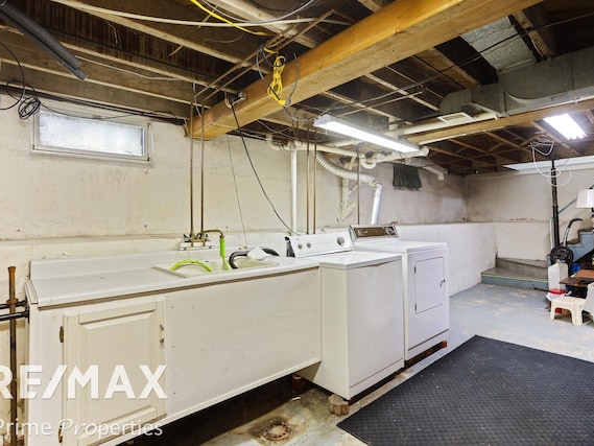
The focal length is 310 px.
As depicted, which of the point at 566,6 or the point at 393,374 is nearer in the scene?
the point at 566,6

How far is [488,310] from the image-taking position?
13.2ft

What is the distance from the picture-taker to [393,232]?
11.1 ft

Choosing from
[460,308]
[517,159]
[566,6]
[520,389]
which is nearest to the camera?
[566,6]

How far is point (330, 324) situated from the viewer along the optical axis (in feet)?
6.93

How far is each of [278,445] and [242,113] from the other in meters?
2.12

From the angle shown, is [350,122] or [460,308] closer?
[350,122]

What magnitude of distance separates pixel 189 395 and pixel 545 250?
689cm

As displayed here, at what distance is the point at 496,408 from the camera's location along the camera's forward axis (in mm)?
1958

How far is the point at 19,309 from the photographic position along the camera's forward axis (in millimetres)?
1833

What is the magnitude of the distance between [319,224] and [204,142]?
65.9 inches

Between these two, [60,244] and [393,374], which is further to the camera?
[393,374]

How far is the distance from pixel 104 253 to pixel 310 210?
222 cm

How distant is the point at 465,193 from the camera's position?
695 centimetres

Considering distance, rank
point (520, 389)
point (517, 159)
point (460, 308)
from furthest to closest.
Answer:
point (517, 159) → point (460, 308) → point (520, 389)

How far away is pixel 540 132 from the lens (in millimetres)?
3741

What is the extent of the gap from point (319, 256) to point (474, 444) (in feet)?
4.81

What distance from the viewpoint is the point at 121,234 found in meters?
2.48

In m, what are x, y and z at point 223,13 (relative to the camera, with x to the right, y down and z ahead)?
(-0.34, -0.98, 1.47)

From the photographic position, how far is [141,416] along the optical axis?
148 centimetres

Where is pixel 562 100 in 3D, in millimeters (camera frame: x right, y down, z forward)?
(1790, -824, 2025)

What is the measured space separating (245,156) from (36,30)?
6.27 feet

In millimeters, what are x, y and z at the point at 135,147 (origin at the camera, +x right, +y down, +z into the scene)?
(-1325, -619, 2612)
